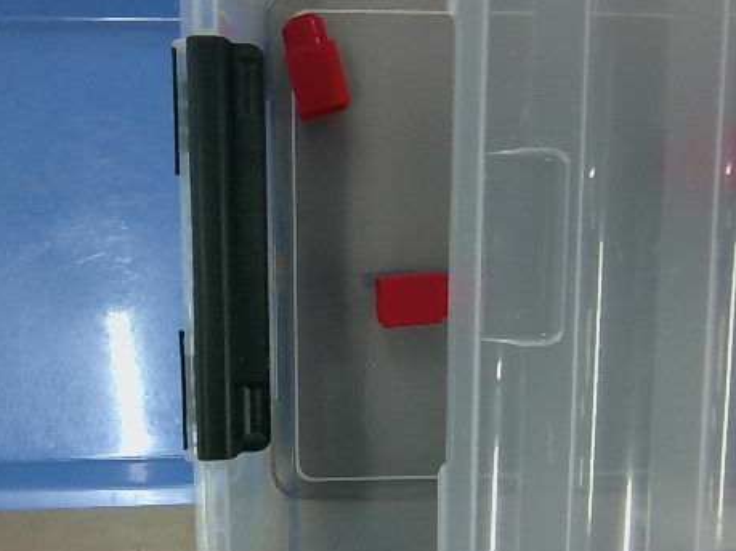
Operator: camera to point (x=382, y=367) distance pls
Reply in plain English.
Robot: The depth of point (x=382, y=367) is 19.5 in.
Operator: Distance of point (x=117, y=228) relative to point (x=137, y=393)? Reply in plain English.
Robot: Taking depth into account, point (x=137, y=393) and point (x=117, y=228) are 4.3 in apart.
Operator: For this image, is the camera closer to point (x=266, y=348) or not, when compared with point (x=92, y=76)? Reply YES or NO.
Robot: YES
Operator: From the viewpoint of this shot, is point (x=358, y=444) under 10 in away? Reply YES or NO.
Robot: NO
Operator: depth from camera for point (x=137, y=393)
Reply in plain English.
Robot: Point (x=137, y=393) sits 19.0 in from the camera.
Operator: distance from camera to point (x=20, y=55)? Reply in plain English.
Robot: From the lens, point (x=20, y=55) is about 18.3 in away.
